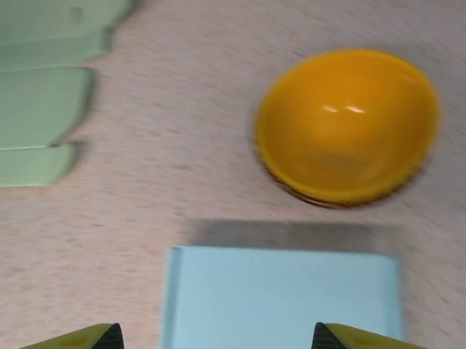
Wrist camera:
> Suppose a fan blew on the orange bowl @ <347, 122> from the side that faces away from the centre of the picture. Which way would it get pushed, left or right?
left
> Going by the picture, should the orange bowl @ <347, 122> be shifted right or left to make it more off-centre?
right
